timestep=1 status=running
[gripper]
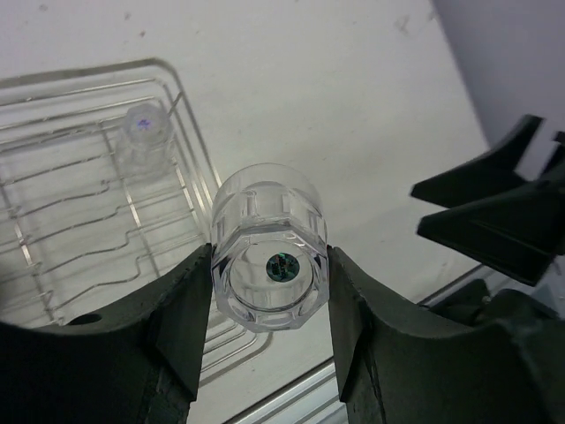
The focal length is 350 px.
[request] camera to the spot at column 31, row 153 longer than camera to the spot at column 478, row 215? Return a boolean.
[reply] True
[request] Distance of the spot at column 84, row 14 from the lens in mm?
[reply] 417 millimeters
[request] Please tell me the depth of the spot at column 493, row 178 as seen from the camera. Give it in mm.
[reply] 306 millimeters
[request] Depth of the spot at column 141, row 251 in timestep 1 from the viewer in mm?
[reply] 405 millimeters
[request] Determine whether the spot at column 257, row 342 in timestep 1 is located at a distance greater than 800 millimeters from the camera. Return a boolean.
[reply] False
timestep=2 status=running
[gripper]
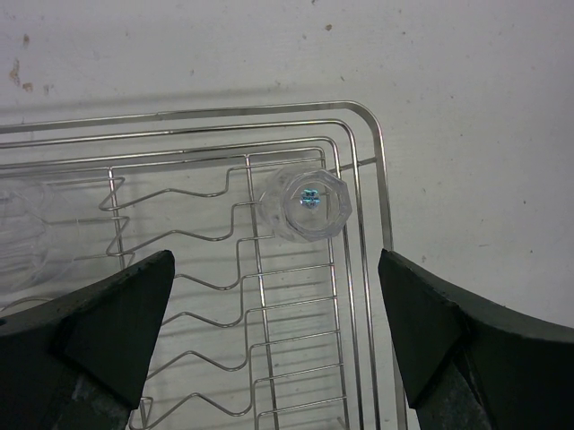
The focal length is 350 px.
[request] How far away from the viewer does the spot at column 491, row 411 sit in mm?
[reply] 69 millimeters
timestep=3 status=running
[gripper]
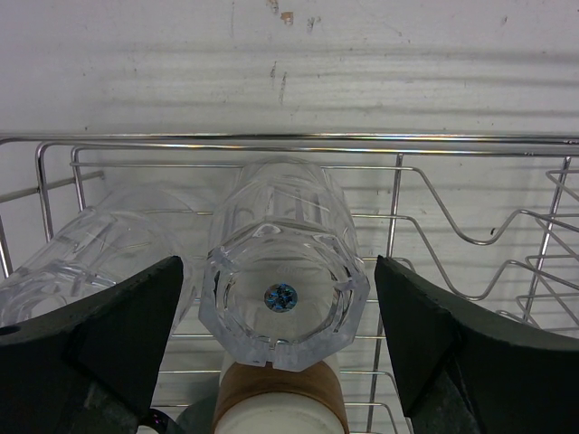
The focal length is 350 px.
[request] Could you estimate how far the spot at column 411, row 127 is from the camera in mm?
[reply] 234 millimeters
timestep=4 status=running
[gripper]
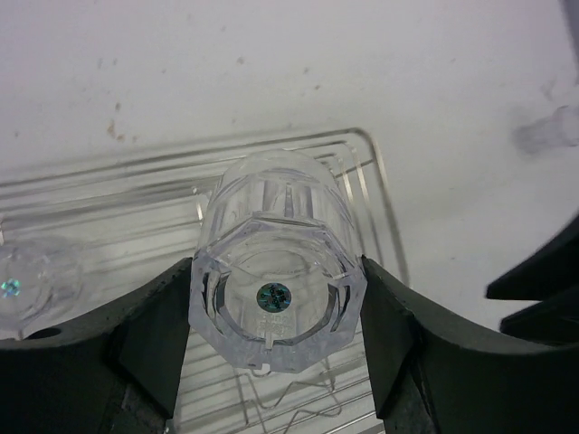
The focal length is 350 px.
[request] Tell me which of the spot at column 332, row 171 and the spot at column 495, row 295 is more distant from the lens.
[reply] The spot at column 332, row 171
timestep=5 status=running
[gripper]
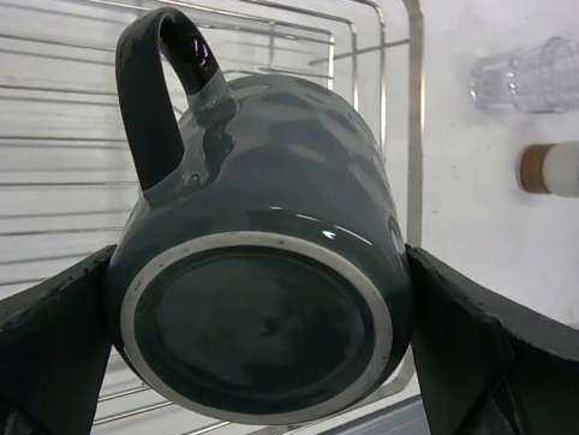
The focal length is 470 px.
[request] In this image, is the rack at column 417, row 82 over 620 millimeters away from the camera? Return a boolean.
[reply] False
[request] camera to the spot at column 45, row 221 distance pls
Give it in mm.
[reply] 317 millimeters
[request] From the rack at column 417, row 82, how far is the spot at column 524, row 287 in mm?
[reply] 431 millimeters
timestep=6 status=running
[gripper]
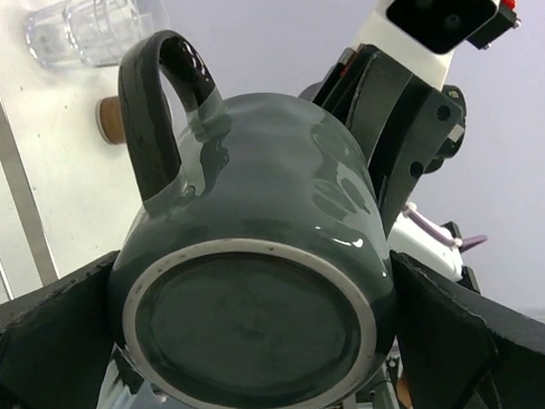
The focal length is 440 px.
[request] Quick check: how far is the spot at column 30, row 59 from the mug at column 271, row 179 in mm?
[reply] 478 millimeters
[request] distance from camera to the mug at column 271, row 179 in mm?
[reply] 115 millimeters
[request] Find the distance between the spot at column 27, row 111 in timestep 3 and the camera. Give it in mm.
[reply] 217 millimeters
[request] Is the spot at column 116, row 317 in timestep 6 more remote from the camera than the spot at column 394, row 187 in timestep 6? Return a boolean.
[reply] False
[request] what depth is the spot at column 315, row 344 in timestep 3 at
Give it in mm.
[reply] 144 millimeters
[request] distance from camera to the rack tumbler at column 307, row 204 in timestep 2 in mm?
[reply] 223 millimeters
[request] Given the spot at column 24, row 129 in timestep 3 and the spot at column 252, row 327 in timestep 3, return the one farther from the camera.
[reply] The spot at column 24, row 129 in timestep 3
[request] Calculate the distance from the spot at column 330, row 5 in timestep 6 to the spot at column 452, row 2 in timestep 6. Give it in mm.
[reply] 630 millimeters
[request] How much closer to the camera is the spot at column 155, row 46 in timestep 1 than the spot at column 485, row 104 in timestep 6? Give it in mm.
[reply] 338 millimeters
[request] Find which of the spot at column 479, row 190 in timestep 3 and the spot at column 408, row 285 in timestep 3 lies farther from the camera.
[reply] The spot at column 479, row 190 in timestep 3
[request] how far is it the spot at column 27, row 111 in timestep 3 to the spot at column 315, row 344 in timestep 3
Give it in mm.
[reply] 224 millimeters
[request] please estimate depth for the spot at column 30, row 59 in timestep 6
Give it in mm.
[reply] 481 millimeters
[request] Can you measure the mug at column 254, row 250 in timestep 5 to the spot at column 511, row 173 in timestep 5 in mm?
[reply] 600 millimeters
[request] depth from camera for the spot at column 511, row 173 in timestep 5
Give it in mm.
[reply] 621 millimeters
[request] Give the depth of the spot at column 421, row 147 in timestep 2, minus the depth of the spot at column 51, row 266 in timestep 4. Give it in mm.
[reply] 46 millimeters
